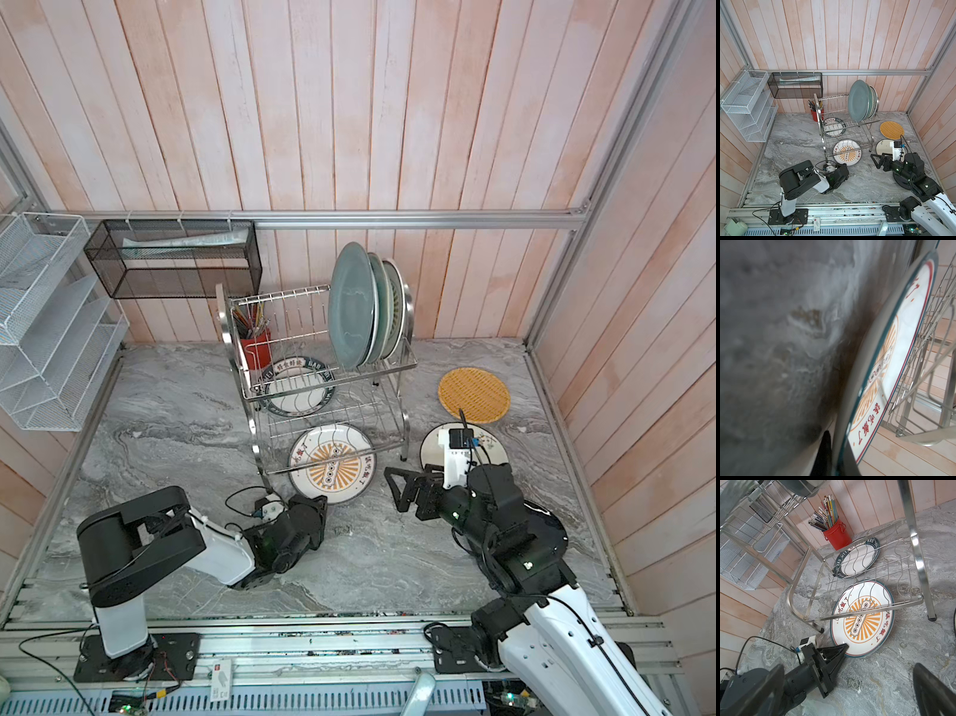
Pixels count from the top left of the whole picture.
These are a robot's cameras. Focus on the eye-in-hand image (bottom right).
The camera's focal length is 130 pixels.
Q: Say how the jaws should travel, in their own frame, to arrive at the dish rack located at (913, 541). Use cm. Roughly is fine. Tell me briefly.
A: Travel 11 centimetres right, 7 centimetres up and 16 centimetres forward.
